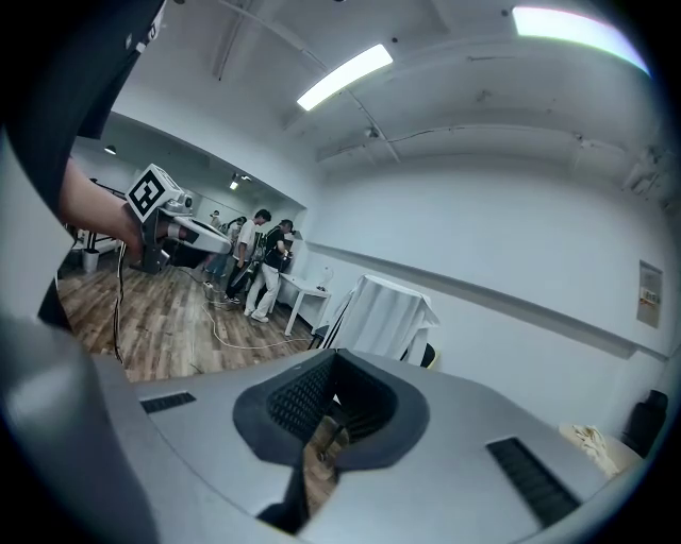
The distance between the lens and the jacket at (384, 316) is 61 centimeters.
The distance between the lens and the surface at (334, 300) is 250 centimeters.
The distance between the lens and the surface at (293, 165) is 286 centimeters.
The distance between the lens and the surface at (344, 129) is 214 centimeters.
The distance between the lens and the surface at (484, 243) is 124 centimeters.
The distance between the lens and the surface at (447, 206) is 156 centimeters.
